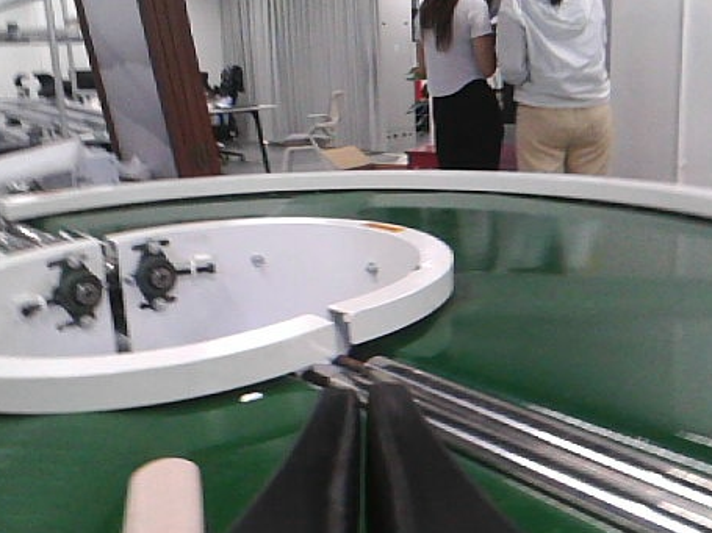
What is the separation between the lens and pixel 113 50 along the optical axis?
213.8 cm

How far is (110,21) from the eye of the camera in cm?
208.8

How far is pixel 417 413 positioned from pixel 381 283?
3.105ft

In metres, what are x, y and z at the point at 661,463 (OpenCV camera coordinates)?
(0.199, 0.129, 0.511)

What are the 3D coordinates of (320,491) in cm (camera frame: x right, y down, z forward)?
(-0.5, 2.9, 10.2)

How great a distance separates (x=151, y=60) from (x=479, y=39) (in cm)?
142.7

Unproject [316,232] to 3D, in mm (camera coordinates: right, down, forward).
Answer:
(-57, -51, 1140)

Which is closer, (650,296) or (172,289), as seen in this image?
(650,296)

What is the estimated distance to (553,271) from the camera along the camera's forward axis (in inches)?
38.02

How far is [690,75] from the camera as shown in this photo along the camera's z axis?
10.355 feet

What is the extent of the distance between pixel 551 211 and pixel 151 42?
114.9 cm

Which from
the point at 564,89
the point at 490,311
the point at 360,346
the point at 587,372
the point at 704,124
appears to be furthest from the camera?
the point at 704,124

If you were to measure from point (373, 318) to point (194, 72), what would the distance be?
4.797ft

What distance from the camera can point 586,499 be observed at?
476mm

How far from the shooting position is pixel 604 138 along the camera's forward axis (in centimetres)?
287.8

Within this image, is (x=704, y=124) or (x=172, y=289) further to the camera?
(x=704, y=124)

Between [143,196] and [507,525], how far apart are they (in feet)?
5.37

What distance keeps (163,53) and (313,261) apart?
107.0 centimetres

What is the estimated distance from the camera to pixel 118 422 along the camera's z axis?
0.61 meters

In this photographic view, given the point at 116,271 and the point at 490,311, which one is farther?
the point at 116,271

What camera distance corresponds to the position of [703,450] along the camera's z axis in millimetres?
524

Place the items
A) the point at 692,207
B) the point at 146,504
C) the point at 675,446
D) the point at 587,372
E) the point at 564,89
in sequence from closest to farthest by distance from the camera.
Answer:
the point at 146,504
the point at 675,446
the point at 587,372
the point at 692,207
the point at 564,89

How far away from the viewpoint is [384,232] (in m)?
1.06
